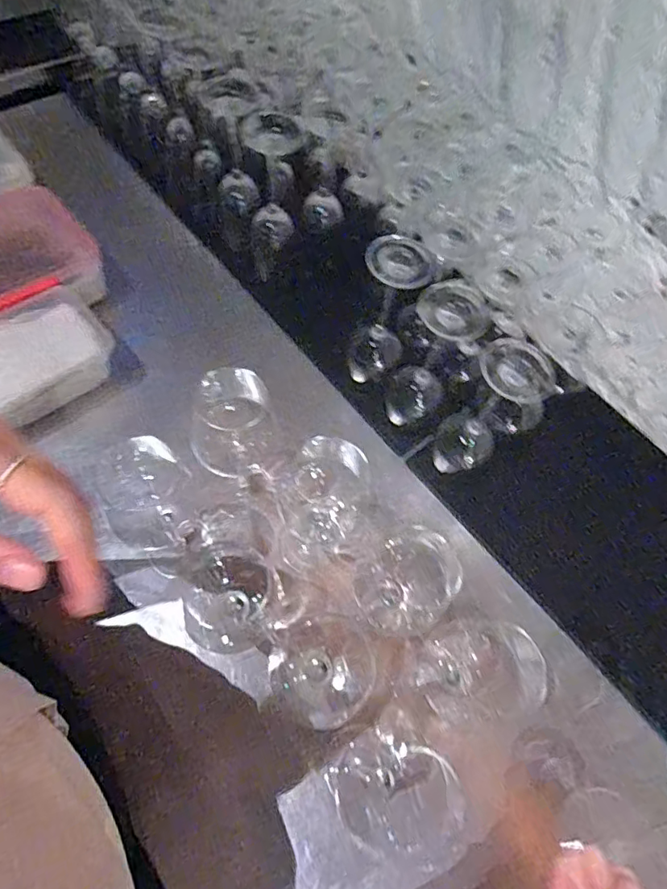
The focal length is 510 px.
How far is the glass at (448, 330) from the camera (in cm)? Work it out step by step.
Edge pixels: (473, 289), (389, 421)
Physical size ≈ 18.4 cm
Size in the image = √((473 − 389)² + (421 − 289)²) = 156 px
Depth = focal length × physical size ÷ size in the image = 510 × 18.4 ÷ 156 = 60.2 cm
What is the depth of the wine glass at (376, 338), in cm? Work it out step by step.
Edge pixels: (403, 235), (377, 381)
Physical size ≈ 17.9 cm
Size in the image = √((403 − 377)² + (381 − 235)²) = 148 px
Depth = focal length × physical size ÷ size in the image = 510 × 17.9 ÷ 148 = 61.7 cm
